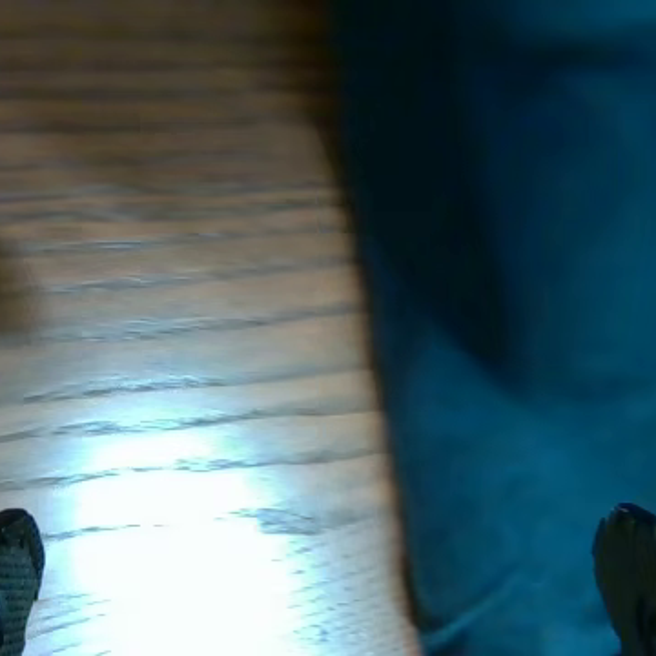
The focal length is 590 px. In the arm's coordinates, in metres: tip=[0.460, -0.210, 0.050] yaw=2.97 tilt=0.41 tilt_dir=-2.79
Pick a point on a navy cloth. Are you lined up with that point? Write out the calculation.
Navy cloth: at (620, 157)
Spot straight below the gripper: (237, 411)
Error right in the picture ≈ 0.107 m
Error up in the picture ≈ 0.062 m
Picture right, in the arm's axes = (cos(yaw), sin(yaw)) = (cos(2.97), sin(2.97)) = (-0.985, 0.171)
Picture up, in the arm's axes = (-sin(yaw), cos(yaw)) = (-0.171, -0.985)
Move = error right × picture right + error up × picture up = 0.107 × (-0.985, 0.171) + 0.062 × (-0.171, -0.985) = (-0.116, -0.043) m
New position = tip + move = (0.460, -0.210) + (-0.116, -0.043) = (0.344, -0.253) m
Distance to move = √((-0.116)² + (-0.043)²) = 0.124 m
Lined up (within 0.02 m)? 0.124 ≥ 0.02, so no
